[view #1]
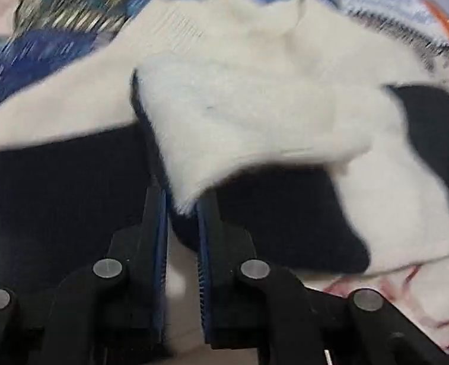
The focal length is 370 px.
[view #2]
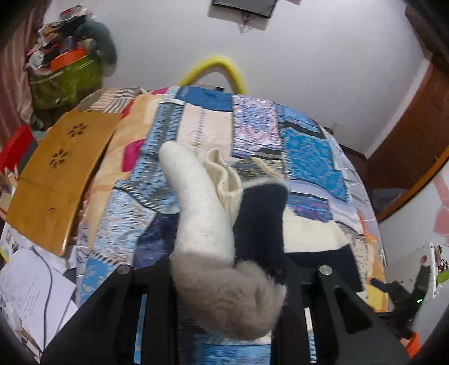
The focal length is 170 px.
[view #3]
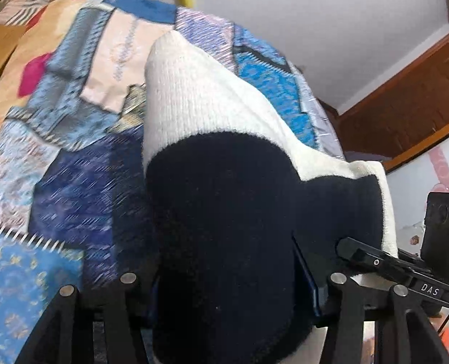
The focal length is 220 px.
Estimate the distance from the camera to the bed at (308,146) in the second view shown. 0.57 m
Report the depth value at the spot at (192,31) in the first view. 0.24 m
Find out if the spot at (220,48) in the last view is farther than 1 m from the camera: nope
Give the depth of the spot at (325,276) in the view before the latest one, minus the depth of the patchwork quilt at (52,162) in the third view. -0.16 m
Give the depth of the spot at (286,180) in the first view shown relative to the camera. 0.19 m
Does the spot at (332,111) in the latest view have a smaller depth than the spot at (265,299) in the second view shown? nope
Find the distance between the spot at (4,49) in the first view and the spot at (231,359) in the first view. 0.28 m
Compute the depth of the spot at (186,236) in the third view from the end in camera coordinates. 0.17 m
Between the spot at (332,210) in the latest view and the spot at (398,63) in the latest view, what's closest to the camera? the spot at (332,210) in the latest view
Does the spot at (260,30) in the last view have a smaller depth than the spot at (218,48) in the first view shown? nope
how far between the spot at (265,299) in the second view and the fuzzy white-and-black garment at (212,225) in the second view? 0.05 m
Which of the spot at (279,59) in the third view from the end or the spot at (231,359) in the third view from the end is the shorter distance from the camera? the spot at (231,359) in the third view from the end
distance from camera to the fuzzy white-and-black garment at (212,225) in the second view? 0.09 m
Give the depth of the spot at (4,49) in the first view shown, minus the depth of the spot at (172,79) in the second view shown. -0.94 m
